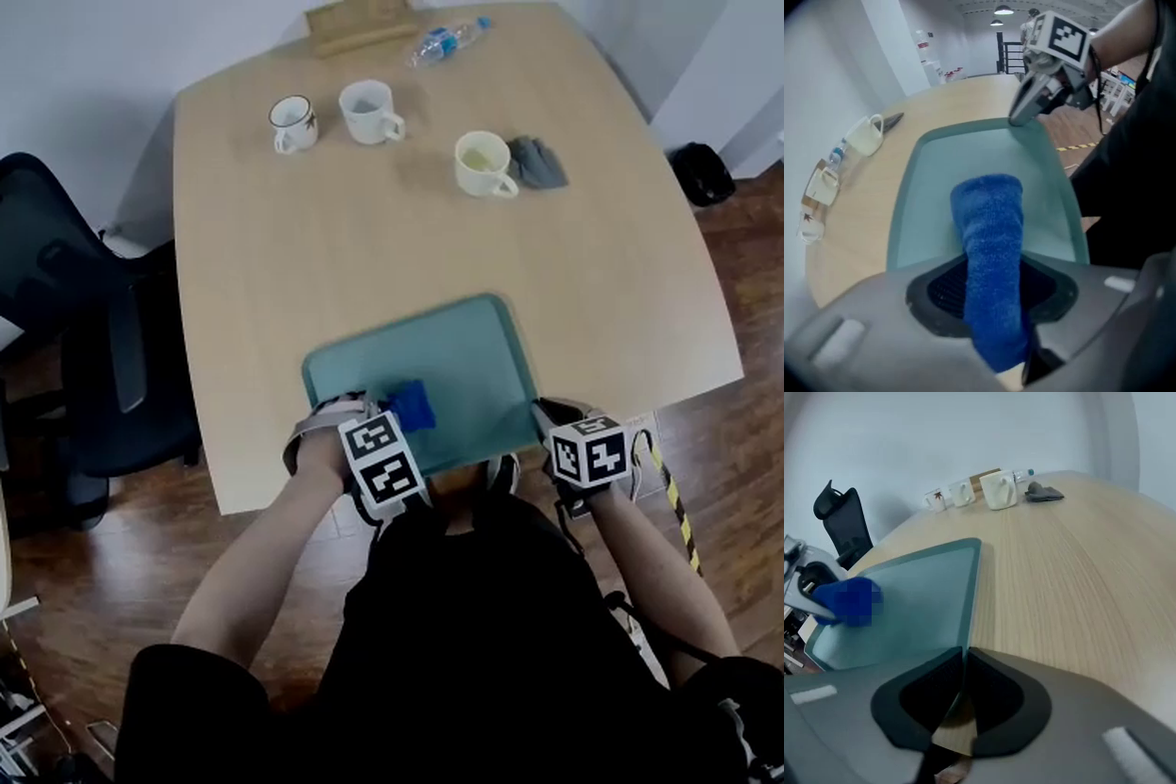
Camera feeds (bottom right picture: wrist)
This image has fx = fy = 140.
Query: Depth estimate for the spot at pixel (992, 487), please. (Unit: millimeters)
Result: Approximately 293 mm
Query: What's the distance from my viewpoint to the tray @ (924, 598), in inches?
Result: Approximately 6.7 in
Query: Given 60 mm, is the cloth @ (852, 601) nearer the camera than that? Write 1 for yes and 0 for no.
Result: 0
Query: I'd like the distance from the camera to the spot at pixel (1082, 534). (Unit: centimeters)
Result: Approximately 17.2 cm
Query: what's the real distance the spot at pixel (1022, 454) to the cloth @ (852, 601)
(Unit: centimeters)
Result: Approximately 92.1 cm
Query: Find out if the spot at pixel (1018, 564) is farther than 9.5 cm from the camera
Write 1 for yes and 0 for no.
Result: 1
